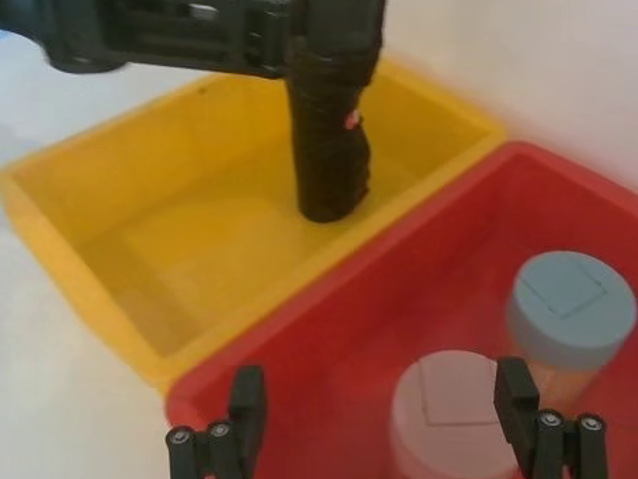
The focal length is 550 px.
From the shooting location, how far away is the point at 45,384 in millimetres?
356

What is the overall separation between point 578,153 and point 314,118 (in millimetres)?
185

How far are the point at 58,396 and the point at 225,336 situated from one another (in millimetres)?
136

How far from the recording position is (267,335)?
288 millimetres

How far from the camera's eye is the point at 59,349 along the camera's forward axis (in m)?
0.372

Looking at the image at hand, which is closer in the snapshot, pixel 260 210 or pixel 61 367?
pixel 61 367

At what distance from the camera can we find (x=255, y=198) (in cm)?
45.3

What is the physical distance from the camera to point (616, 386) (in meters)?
0.324

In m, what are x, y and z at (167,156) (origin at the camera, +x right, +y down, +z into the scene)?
(-0.117, -0.065, 0.442)

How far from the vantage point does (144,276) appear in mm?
414

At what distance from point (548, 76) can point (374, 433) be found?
0.851 feet

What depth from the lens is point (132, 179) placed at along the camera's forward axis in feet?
1.425

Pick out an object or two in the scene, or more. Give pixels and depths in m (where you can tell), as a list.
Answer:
- pale lid (456, 408)
- garbage bag (332, 127): 0.356 m
- grey-blue lid (571, 311)

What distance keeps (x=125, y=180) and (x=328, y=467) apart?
0.260 m

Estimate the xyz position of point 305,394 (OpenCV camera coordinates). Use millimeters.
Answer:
(-8, 95, 338)

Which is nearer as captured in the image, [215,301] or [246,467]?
[246,467]

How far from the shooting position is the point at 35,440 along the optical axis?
1.094 feet

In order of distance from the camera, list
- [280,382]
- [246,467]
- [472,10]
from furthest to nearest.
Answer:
[472,10], [280,382], [246,467]
